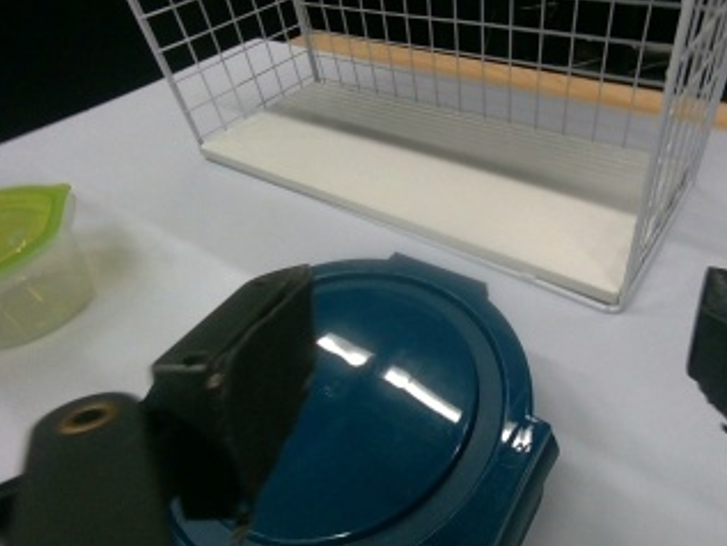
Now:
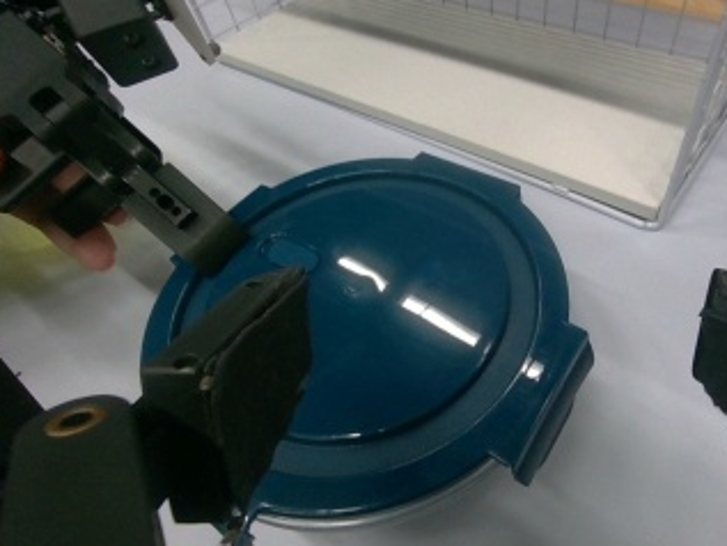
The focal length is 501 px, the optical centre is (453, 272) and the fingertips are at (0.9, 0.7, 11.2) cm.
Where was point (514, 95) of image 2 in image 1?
[483, 188]
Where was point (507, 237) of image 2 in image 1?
[475, 335]
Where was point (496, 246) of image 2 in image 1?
[465, 342]
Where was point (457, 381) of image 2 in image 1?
[430, 478]
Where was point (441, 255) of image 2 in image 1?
[413, 348]
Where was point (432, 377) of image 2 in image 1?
[406, 471]
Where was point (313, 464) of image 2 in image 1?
out of view
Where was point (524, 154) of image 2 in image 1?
[492, 244]
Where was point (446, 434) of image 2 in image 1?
[418, 534]
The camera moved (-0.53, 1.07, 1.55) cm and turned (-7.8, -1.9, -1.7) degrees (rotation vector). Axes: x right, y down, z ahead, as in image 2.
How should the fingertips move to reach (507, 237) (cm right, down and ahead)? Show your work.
Match in image 1: (475, 335)
Lens distortion: small
Corrected for the turn = (475, 335) rotated by (7.8, 1.9, 1.7) degrees = (491, 267)
Disparity in y = 267 − 237 = 30 px
Pixels from centre = 267 − 272 = -5 px
Depth = (focal length × move down − pixels from centre × move ahead) ÷ disparity = (501 × 1.07 − (-5) × 1.55) ÷ 30 = (536.07 − (-7.75)) ÷ 30 = 543.82 ÷ 30 = 18.1 cm
Right of the camera = (x − centre x) × depth ÷ focal length = (507 − 453) × 18.1 ÷ 501 = 2.0 cm
Down from the camera = (y − centre y) × depth ÷ focal length = (237 − 272) × 18.1 ÷ 501 = -1.3 cm
Offset = (right, down, depth) − fingertips = (2.0, -1.3, 18.1) − (0.9, 0.7, 11.2) = (1.1, -2.0, 6.9) cm
Would closing now pinch that exact spot? no
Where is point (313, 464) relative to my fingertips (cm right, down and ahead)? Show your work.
Match in image 1: out of view, so can't triangulate
Estimated depth ≈ 14.0 cm
Right of the camera = (x − centre x) × depth ÷ focal length = (313 − 453) × 14.0 ÷ 501 = -3.9 cm
Down from the camera = (y − centre y) × depth ÷ focal length = (464 − 272) × 14.0 ÷ 501 = 5.4 cm
Offset = (right, down, depth) − fingertips = (-3.9, 5.4, 14.0) − (0.9, 0.7, 11.2) = (-4.8, 4.7, 2.8) cm
Would closing now pinch that exact spot? no
